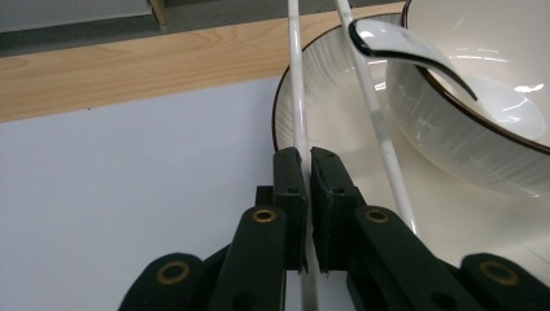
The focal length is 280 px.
The saucer near (337, 78) and the point at (257, 136) are 0.064 meters apart.
The saucer near (337, 78) lies at roughly 0.181 meters from the camera.
From the lens, the point at (484, 83) is about 0.151 meters away.
Looking through the camera, the point at (173, 163) is about 0.167 meters away.
The estimated distance from the point at (484, 83) to the point at (173, 163) is 0.180 meters.
